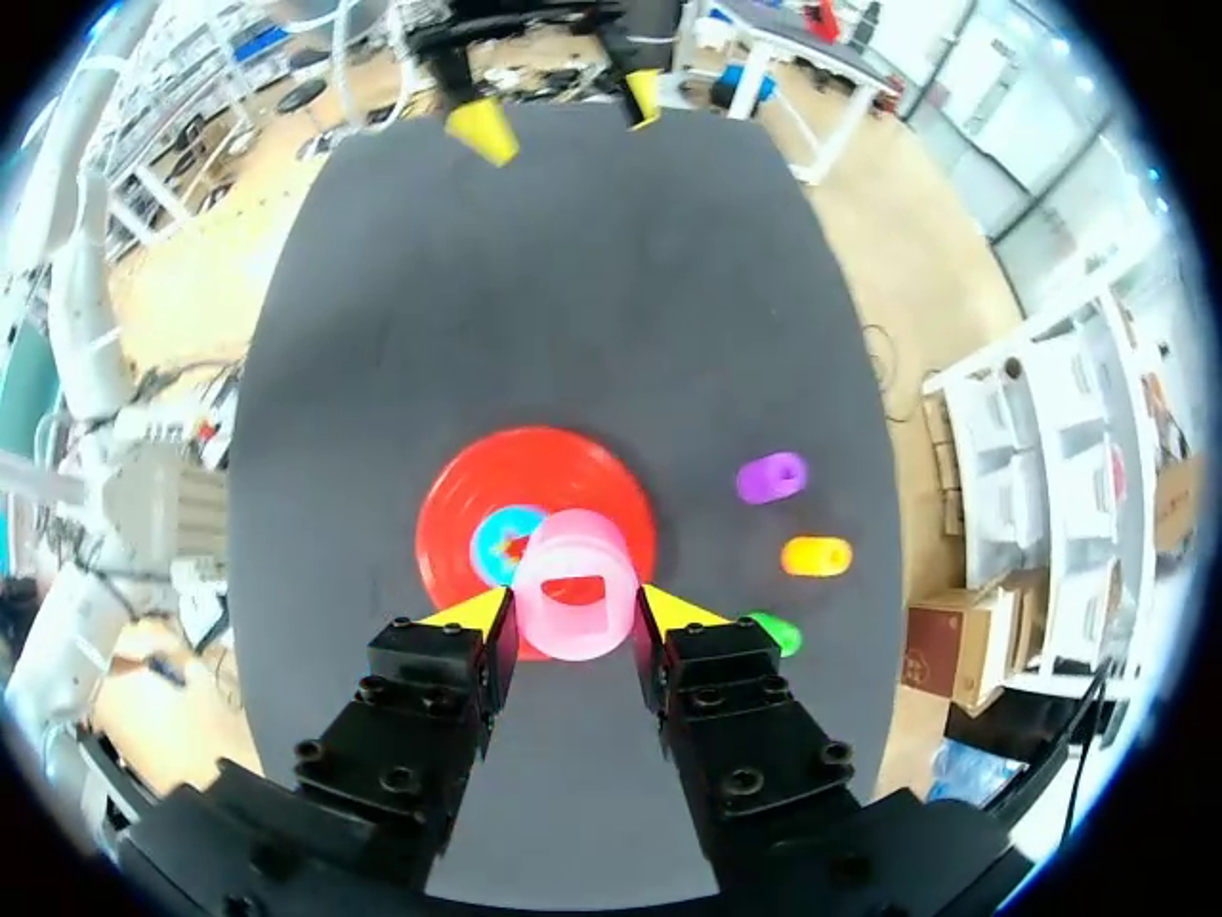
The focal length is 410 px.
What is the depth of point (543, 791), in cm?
25.1
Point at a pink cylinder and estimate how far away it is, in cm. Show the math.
Location: (579, 543)
Edge pixels: (512, 585), (636, 585)
Size in pixels = 636 - 512 = 124 px
Real size: about 3.6 cm
Depth = focal length * real size / size in pixels = 410 * 3.6 / 124 = 11.9 cm
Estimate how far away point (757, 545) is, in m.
0.299
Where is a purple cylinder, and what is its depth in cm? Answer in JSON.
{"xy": [770, 478], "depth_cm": 26.9}
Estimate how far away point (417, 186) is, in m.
0.365
